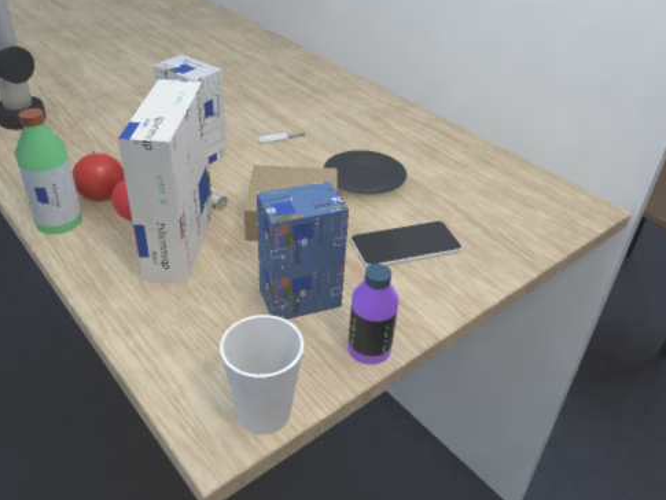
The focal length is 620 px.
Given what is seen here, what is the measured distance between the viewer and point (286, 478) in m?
1.654

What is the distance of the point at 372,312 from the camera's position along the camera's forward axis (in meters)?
0.705

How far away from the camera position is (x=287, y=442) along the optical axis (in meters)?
0.671

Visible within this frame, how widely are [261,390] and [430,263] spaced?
38.8 centimetres

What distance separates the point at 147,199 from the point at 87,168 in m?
0.242

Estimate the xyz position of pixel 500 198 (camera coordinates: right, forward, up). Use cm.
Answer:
(28.7, 106.2, 8.8)

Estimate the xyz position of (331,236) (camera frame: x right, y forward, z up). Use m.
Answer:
(-0.002, 0.752, 0.016)

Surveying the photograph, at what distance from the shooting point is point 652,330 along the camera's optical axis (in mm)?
2152

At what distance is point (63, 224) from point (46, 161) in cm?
10.9

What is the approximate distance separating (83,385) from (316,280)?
4.394ft

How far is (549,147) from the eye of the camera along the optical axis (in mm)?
1120

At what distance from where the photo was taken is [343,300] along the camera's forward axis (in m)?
0.846

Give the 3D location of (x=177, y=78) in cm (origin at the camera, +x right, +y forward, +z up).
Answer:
(-25.5, 101.2, 28.0)

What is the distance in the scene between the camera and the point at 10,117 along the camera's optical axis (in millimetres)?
1147

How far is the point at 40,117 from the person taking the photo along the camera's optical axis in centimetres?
83.9

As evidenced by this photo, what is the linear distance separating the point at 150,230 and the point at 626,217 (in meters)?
0.767

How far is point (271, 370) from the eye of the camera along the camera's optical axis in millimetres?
699
